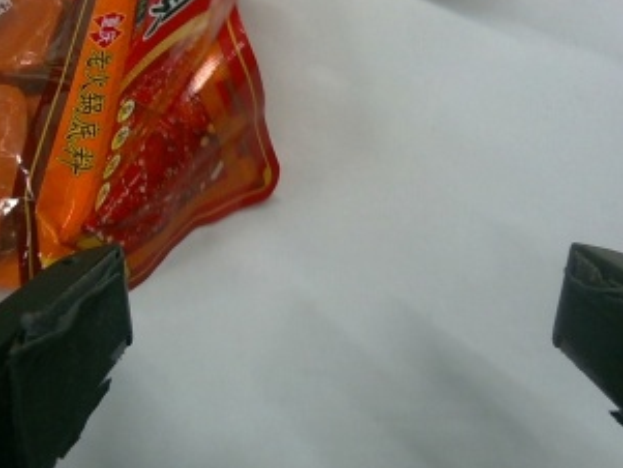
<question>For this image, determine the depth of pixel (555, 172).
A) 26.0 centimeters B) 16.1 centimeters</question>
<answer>B</answer>
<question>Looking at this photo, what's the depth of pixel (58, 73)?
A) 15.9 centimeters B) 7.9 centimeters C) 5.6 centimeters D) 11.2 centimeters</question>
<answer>A</answer>
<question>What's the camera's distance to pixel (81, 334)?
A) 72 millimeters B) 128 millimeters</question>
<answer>A</answer>
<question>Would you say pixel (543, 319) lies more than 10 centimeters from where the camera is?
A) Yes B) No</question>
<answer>A</answer>
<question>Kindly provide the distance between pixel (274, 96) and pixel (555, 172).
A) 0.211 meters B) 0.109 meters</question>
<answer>B</answer>
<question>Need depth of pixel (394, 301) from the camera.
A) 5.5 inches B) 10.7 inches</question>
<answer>A</answer>
